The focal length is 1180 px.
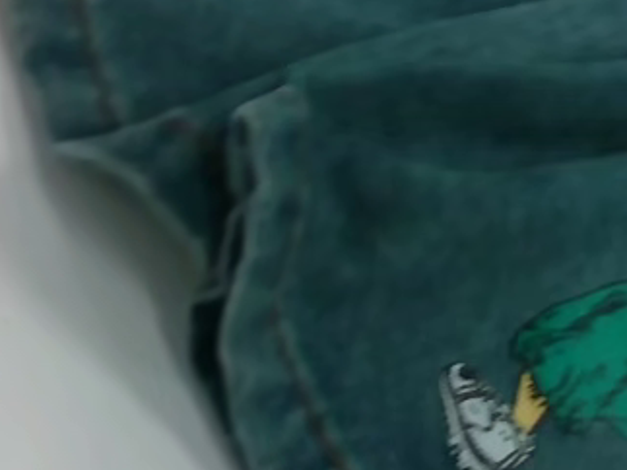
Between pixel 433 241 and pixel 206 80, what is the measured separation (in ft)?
0.186

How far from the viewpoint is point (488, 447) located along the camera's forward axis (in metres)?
0.226

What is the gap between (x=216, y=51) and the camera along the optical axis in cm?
24.8

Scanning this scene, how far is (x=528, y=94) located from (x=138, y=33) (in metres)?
0.080

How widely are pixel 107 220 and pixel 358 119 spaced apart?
50 millimetres

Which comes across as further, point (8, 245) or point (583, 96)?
point (583, 96)

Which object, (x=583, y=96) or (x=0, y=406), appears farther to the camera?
(x=583, y=96)

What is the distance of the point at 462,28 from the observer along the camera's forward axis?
0.240m

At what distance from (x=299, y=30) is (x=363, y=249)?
2.32 inches

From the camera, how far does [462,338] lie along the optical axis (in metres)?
0.234

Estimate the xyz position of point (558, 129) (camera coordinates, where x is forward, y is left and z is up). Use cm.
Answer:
(24.7, -5.1, 2.2)

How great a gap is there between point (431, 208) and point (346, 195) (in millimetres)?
20

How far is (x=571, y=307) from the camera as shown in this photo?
24.8 cm

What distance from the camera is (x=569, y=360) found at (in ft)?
0.796

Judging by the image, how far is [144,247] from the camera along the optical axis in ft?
0.731

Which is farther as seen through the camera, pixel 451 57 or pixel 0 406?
pixel 451 57

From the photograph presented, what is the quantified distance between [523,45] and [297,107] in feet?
0.199

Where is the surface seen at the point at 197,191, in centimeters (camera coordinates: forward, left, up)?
(20.7, 2.0, 0.8)

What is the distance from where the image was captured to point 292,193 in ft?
0.677

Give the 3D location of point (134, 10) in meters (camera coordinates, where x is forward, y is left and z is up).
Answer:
(0.246, 0.036, 0.045)

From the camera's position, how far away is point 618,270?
255mm
